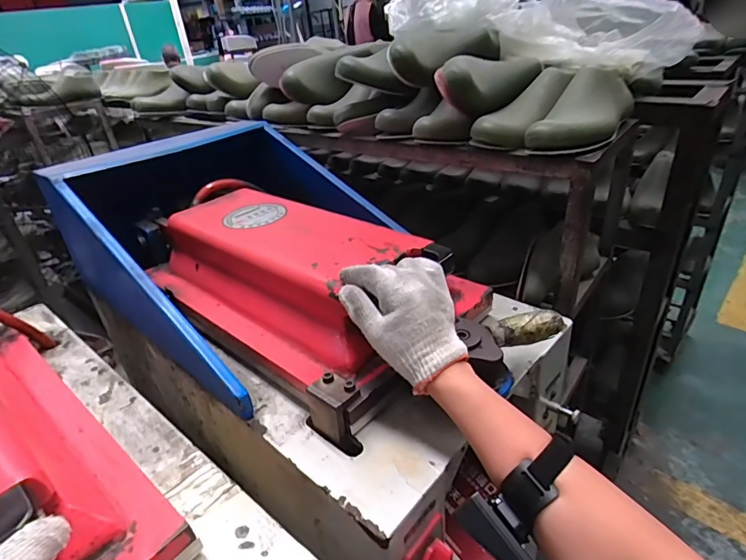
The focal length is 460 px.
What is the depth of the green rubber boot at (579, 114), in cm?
63.4
